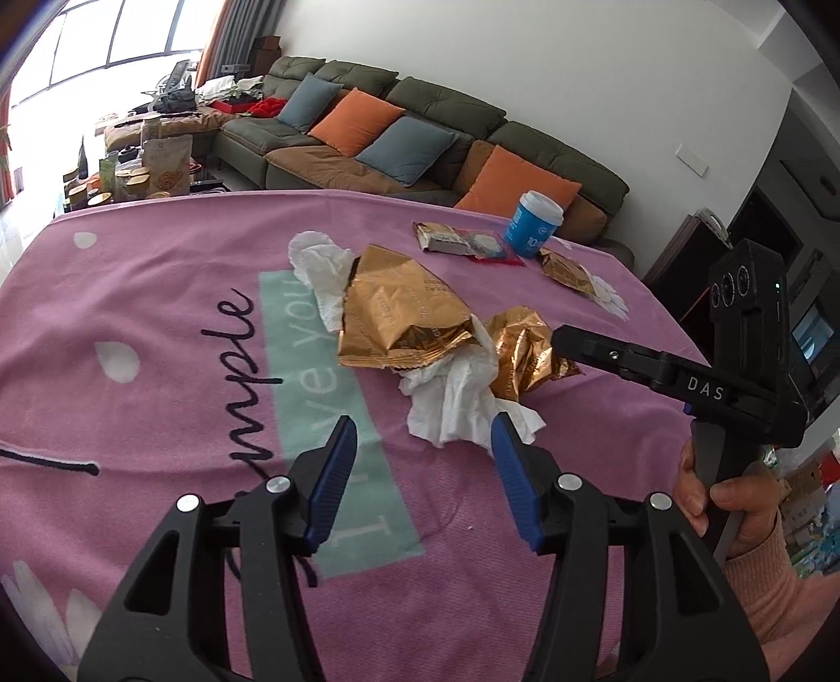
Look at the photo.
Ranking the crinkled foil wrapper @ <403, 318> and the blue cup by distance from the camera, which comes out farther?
The blue cup.

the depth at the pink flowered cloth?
Around 15 cm.

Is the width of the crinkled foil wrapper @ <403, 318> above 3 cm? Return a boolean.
True

